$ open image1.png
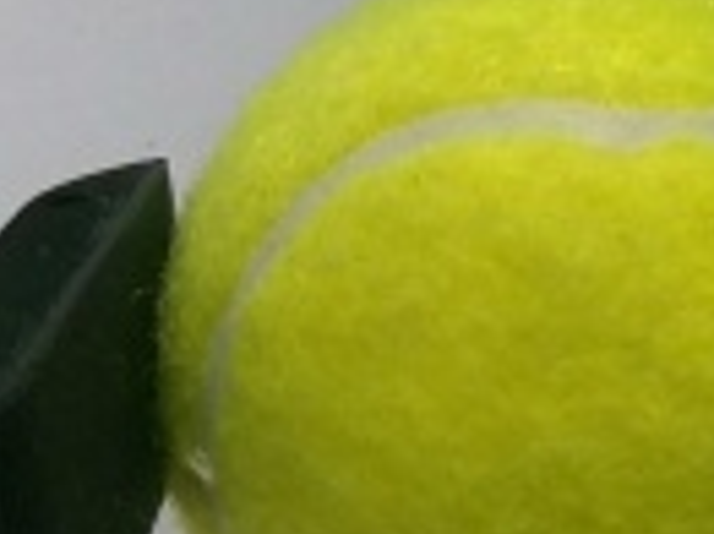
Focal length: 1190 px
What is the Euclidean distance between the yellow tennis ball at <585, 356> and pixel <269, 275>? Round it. It comes to 2 centimeters.
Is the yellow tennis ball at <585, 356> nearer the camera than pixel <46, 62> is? Yep.
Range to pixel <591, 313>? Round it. 6 centimeters, roughly.
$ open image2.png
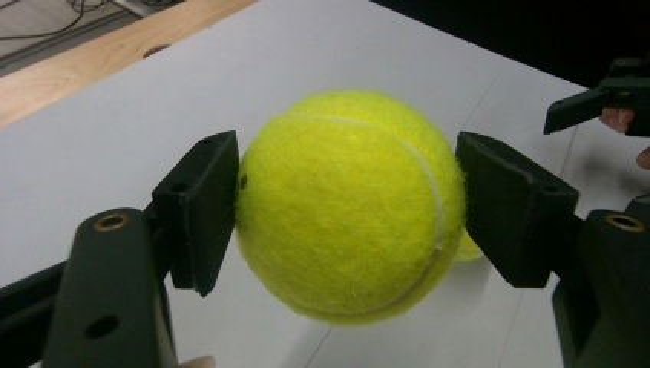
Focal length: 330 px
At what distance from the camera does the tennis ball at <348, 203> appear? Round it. 6 centimeters from the camera.
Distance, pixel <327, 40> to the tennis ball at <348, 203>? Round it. Around 38 centimeters.
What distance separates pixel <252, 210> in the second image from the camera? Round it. That's 7 centimeters.
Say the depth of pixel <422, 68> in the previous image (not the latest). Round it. 7 centimeters.
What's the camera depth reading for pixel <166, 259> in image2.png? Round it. 8 centimeters, roughly.
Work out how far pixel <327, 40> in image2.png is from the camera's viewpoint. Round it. Looks like 40 centimeters.
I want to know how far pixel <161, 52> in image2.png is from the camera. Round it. Approximately 35 centimeters.
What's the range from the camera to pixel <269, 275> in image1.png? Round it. Estimated at 7 centimeters.
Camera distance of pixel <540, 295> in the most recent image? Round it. 22 centimeters from the camera.
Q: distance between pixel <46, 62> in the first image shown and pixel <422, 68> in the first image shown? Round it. Looks like 34 centimeters.
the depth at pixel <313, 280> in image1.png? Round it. It's 7 centimeters away.
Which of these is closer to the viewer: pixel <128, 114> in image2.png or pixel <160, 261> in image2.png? Pixel <160, 261> in image2.png is the nearer one.
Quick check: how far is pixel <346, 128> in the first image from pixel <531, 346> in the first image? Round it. 2 centimeters or so.
